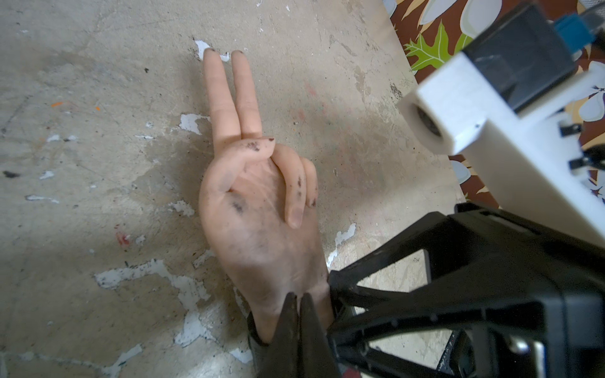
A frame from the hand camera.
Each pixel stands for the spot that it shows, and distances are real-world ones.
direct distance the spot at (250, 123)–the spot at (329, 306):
12.9 cm.
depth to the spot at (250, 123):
15.5 cm.
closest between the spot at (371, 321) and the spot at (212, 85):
The spot at (371, 321).
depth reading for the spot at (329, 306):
13.5 cm.
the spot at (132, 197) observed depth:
13.1 cm.
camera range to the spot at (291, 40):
27.6 cm.
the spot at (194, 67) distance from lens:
18.1 cm.
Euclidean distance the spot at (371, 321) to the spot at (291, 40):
30.0 cm.
